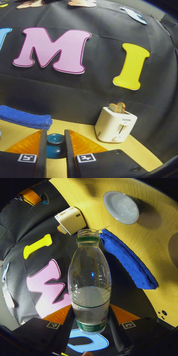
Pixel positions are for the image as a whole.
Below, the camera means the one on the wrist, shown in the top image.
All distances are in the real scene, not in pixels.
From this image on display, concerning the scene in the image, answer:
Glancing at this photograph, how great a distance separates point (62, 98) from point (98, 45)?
1.204 feet

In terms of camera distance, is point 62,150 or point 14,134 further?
point 14,134

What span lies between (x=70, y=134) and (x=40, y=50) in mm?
464

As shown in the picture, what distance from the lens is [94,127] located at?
525 mm

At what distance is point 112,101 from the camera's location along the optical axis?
0.54 meters

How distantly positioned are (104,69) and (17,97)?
0.50m

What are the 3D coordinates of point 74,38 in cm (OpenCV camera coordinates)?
(-5.1, -29.0, 45.0)

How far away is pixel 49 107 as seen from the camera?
0.49 m

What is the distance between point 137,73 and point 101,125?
1.306ft

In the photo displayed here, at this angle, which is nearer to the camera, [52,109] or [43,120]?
[43,120]

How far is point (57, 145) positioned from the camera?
10.1cm

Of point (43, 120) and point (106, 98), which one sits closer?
point (43, 120)

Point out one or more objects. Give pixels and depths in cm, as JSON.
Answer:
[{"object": "white toaster", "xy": [116, 124], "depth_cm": 35.2}, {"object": "small dark teal lid", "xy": [55, 145], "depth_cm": 10.0}, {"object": "folded blue towel", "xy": [20, 118], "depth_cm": 36.6}]

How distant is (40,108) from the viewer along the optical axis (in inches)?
18.90

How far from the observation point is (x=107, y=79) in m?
0.52

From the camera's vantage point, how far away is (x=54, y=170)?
0.15 metres

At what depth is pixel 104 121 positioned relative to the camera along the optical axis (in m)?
0.41

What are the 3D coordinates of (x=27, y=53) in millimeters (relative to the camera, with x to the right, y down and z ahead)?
(-291, -216, 411)
